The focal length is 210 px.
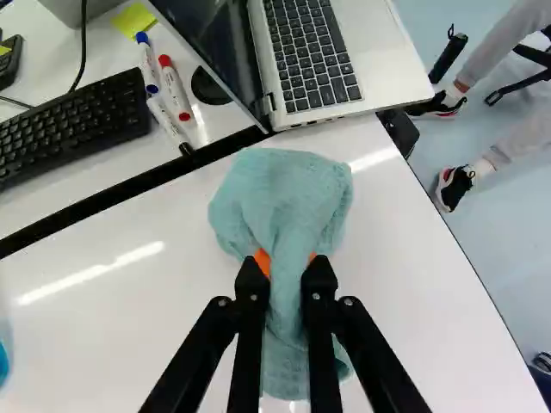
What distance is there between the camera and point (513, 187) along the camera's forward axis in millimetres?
1011

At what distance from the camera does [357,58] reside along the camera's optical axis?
29.0 centimetres

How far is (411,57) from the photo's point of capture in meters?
0.284

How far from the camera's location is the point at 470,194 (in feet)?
3.350

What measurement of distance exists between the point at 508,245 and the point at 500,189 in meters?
0.282

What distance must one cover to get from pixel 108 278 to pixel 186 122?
239mm

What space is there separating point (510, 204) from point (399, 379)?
1424 mm

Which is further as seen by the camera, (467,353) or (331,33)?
(331,33)

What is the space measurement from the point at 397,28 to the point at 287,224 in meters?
0.365

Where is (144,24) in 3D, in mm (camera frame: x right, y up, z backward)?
(-246, 337, -354)

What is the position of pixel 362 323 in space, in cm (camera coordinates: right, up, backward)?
(4.2, -5.9, -10.9)

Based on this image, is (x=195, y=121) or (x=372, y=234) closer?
(x=372, y=234)

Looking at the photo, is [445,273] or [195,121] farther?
[195,121]

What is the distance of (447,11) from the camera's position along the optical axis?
1.286 meters

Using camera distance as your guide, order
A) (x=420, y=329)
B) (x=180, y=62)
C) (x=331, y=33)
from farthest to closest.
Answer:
(x=180, y=62), (x=331, y=33), (x=420, y=329)

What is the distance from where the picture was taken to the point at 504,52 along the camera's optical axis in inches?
31.33

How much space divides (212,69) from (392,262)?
0.276 m

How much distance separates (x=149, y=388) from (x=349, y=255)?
282 mm

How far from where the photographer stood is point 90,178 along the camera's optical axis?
0.299 metres

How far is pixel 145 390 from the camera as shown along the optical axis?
0.770 feet

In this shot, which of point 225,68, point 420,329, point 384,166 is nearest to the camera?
point 225,68

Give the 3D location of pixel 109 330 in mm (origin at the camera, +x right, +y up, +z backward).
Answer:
(-216, -146, -252)

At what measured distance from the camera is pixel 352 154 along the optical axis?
0.279 meters
